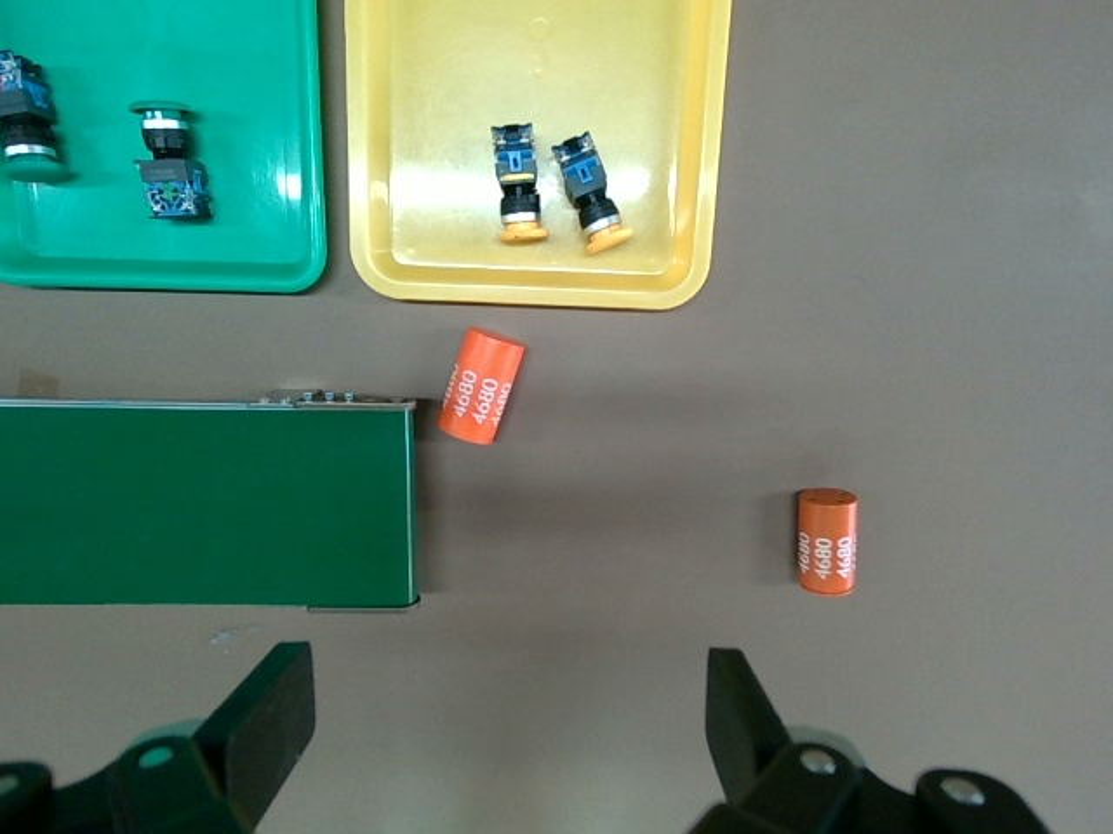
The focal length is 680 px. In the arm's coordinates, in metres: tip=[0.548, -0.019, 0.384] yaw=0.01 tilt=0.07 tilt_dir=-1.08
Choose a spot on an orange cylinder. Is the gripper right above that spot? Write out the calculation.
Orange cylinder: at (825, 529)
Where the gripper would land: (526, 408)
Gap right in the image ≈ 0.238 m
Gap up in the image ≈ -0.098 m
Image right, in the arm's axes = (cos(yaw), sin(yaw)) = (cos(0.01), sin(0.01)) = (1.000, 0.010)
Image up, in the arm's axes = (-sin(yaw), cos(yaw)) = (-0.010, 1.000)
Move = gap right · image right + gap up · image up = 0.238 · (1.000, 0.010) + (-0.098) · (-0.010, 1.000) = (0.239, -0.096) m
Goal = tip + move = (0.548, -0.019) + (0.239, -0.096) = (0.787, -0.115) m
Distance to move = √(0.239² + (-0.096)²) = 0.258 m
Lined up (within 0.02 m)? 0.258 ≥ 0.02, so no
